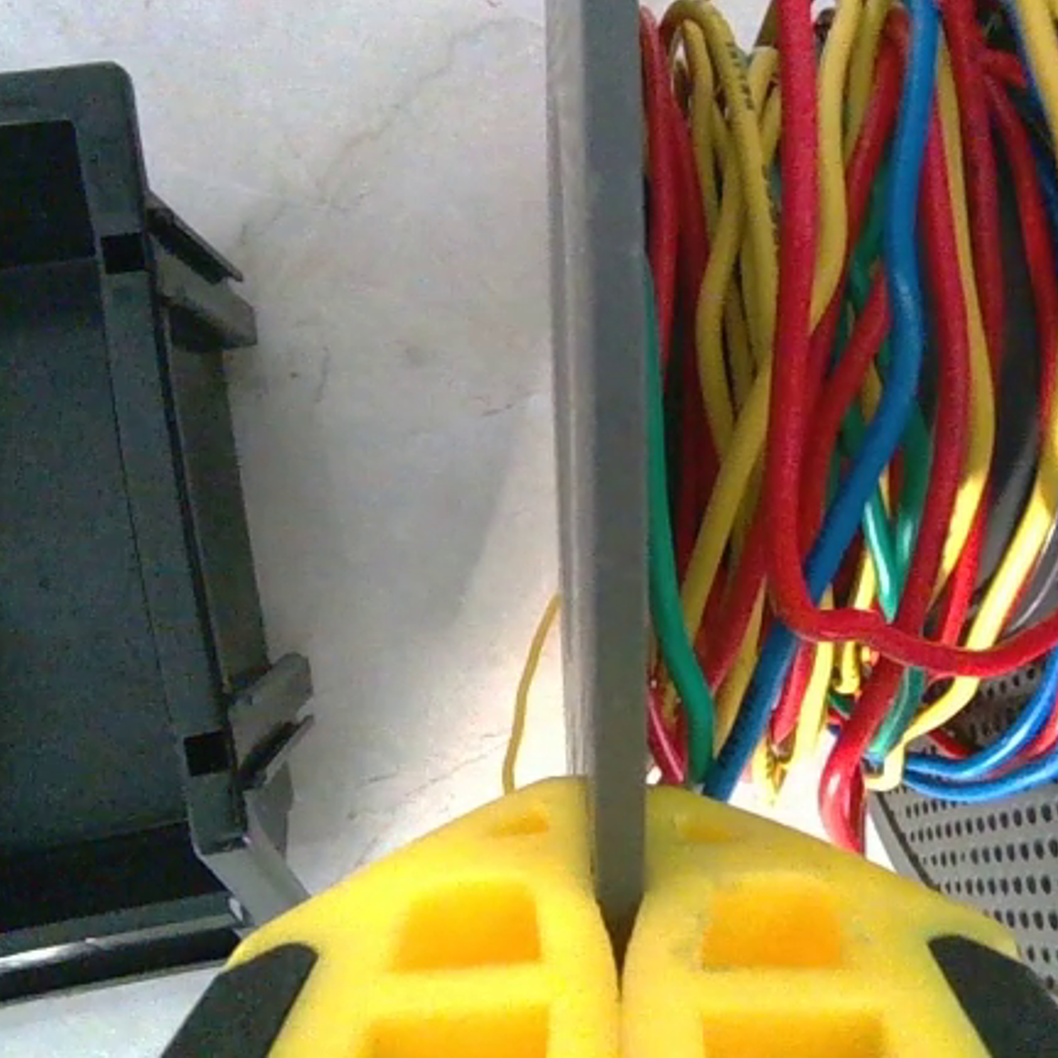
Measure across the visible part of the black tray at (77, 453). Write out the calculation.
Real size: about 18.5 cm
Endpoints: (77, 67), (77, 978)
Size in pixels = 978 - 67 = 911 px
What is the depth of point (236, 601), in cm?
21.3
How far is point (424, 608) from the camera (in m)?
0.25
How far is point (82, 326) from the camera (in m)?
0.24
